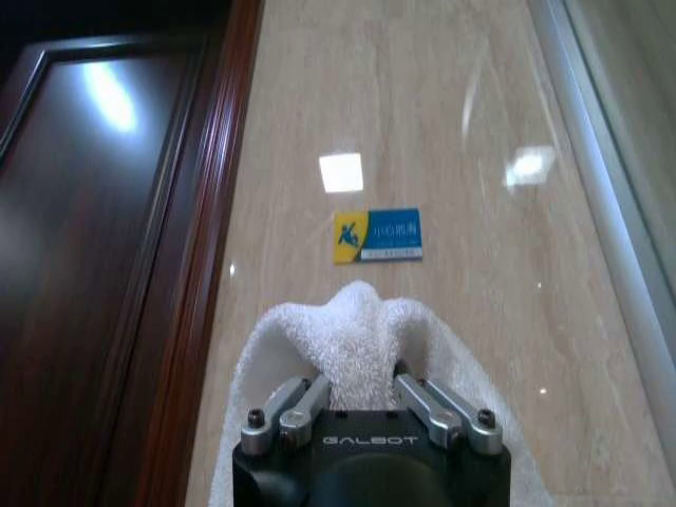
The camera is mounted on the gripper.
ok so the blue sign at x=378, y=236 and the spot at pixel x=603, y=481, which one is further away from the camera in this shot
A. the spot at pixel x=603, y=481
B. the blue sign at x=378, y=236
B. the blue sign at x=378, y=236
